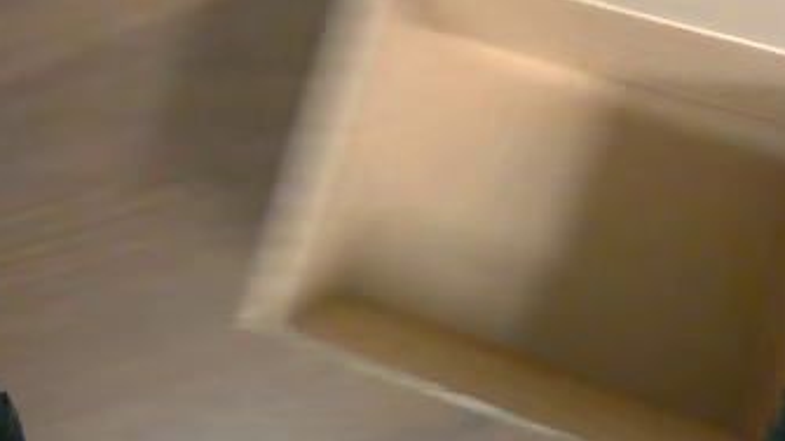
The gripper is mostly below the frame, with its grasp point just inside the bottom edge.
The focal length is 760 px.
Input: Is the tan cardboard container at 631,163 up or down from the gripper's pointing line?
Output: Down
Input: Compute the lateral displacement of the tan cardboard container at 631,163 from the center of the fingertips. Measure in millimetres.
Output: Right: 101 millimetres
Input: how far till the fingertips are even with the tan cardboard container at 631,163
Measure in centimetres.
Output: 22.9 centimetres
